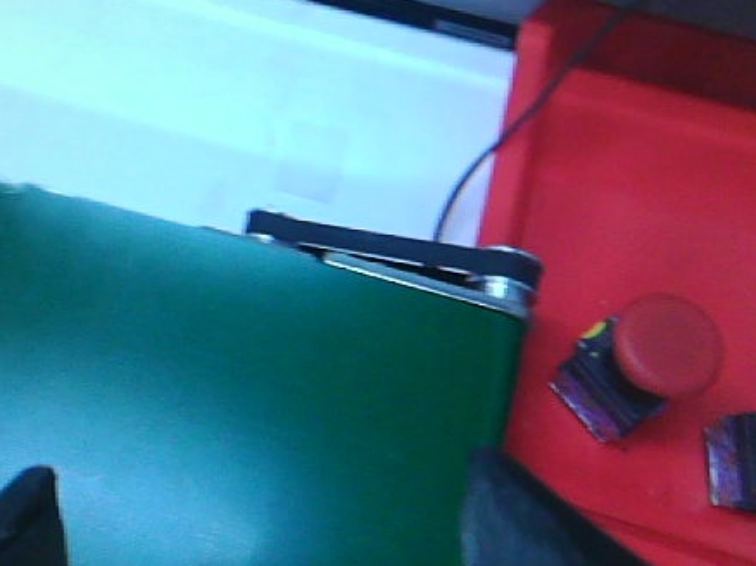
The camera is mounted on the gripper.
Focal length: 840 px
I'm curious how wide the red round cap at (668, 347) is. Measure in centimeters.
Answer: Approx. 3.6 cm
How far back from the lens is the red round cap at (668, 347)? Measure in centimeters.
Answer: Approx. 29.8 cm
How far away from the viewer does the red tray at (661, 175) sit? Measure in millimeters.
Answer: Approx. 399 mm
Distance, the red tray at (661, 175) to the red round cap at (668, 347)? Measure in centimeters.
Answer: Approx. 13.3 cm
